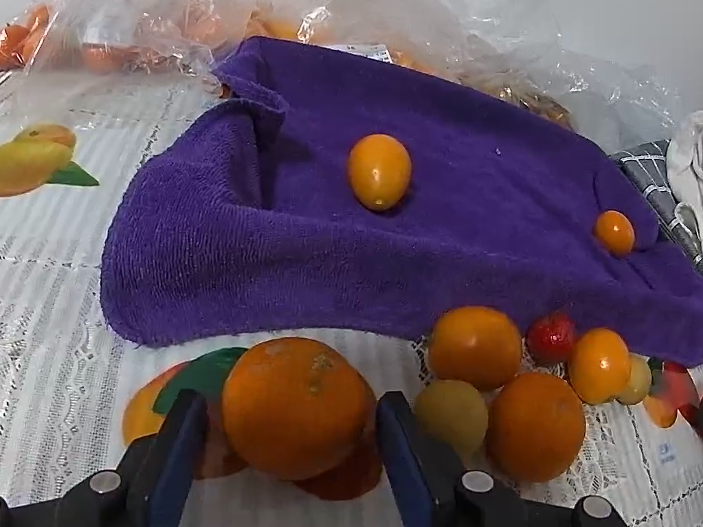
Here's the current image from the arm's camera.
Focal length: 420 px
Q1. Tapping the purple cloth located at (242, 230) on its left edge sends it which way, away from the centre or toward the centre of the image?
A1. toward the centre

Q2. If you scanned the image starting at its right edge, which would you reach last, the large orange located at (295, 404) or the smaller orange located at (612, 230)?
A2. the large orange

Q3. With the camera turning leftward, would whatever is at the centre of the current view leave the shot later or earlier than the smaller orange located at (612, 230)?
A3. later

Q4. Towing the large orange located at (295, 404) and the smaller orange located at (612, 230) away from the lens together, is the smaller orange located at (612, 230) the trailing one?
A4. no

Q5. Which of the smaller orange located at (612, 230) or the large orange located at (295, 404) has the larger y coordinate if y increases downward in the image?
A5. the large orange

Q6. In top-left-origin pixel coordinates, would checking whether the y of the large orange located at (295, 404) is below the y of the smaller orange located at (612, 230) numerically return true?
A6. no

